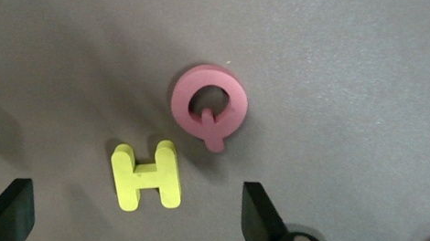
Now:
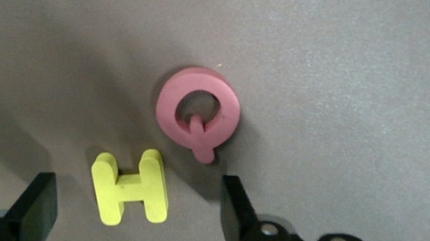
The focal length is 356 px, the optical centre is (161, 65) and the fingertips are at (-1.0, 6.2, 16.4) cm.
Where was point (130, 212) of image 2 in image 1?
[146, 198]
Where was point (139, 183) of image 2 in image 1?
[155, 171]
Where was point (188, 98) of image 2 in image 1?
[201, 92]
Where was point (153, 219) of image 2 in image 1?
[167, 205]
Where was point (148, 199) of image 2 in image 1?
[163, 186]
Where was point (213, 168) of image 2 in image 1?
[223, 156]
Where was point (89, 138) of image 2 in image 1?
[108, 130]
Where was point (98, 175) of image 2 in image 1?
[117, 165]
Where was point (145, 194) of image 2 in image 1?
[161, 182]
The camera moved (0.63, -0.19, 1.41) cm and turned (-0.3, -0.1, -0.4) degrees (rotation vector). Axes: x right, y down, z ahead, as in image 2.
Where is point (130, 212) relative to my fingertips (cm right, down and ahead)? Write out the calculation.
Match in image 1: (146, 198)
Lens distortion: small
Corrected for the turn = (146, 198) rotated by (0.3, 0.1, 0.4) degrees = (146, 196)
Disparity in x = 146 - 130 = 16 px
Pixels from centre = 146 - 161 = -15 px
Depth = (focal length * move right - pixels from centre * move ahead) / disparity = (356 * 0.63 - (-15) * 1.41) / 16 = (224.28 - (-21.15)) / 16 = 245.43 / 16 = 15.3 cm
Right of the camera = (x - centre x) * depth / focal length = (130 - 161) * 15.3 / 356 = -1.3 cm
Down from the camera = (y - centre y) * depth / focal length = (212 - 65) * 15.3 / 356 = 6.3 cm
From the fingertips = (right, down, depth) - fingertips = (-1.3, 6.3, 15.3) - (-1.0, 6.2, 16.4) = (-0.3, 0.1, -1.1) cm
If I closed now, would that point be between the fingertips? yes
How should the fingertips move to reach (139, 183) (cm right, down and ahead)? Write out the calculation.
Match in image 1: (155, 171)
Lens distortion: small
Corrected for the turn = (155, 171) rotated by (0.3, 0.1, 0.4) degrees = (155, 169)
Disparity in x = 155 - 139 = 16 px
Pixels from centre = 155 - 161 = -6 px
Depth = (focal length * move right - pixels from centre * move ahead) / disparity = (356 * 0.63 - (-6) * 1.41) / 16 = (224.28 - (-8.46)) / 16 = 232.74 / 16 = 14.5 cm
Right of the camera = (x - centre x) * depth / focal length = (139 - 161) * 14.5 / 356 = -0.9 cm
Down from the camera = (y - centre y) * depth / focal length = (183 - 65) * 14.5 / 356 = 4.8 cm
From the fingertips = (right, down, depth) - fingertips = (-0.9, 4.8, 14.5) - (-1.0, 6.2, 16.4) = (0.1, -1.4, -1.9) cm
If I closed now, would that point be between the fingertips? maybe
